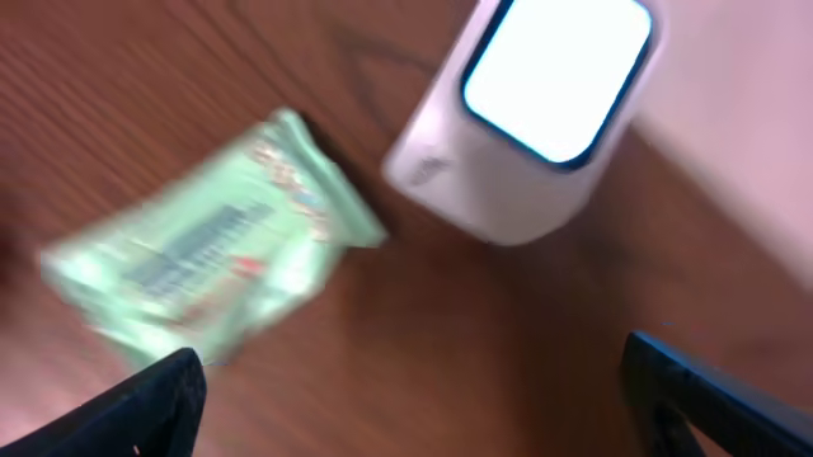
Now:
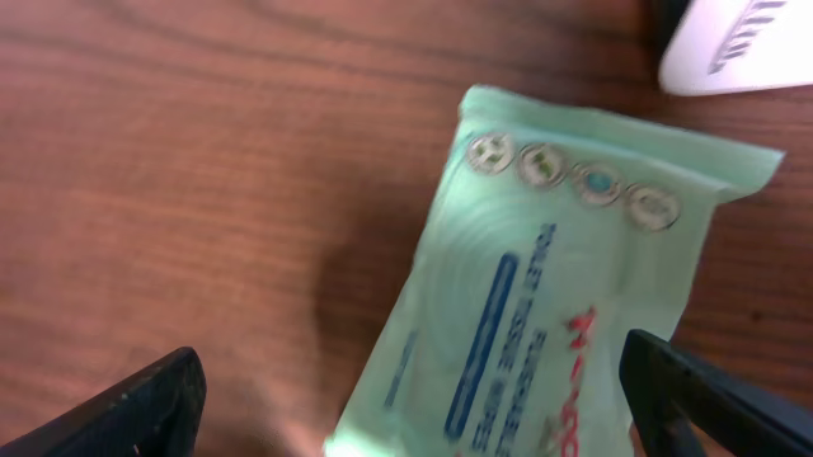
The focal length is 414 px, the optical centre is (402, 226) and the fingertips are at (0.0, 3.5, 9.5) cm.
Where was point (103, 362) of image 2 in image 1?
out of view
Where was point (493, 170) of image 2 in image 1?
[261, 162]
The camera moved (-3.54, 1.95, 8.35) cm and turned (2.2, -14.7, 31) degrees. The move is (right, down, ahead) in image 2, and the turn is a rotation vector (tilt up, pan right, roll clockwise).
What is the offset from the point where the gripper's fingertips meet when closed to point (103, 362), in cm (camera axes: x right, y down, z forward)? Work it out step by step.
Same point in image 1: out of view, so can't triangulate
Estimated depth ≈ 14.8 cm
Right of the camera ≈ -10.9 cm
Down from the camera ≈ 4.9 cm
Offset = (right, down, depth) − fingertips = (-10.9, 4.9, 14.8) − (0.0, 3.5, 9.5) = (-10.9, 1.4, 5.3) cm
Is that point where the fingertips would close? no
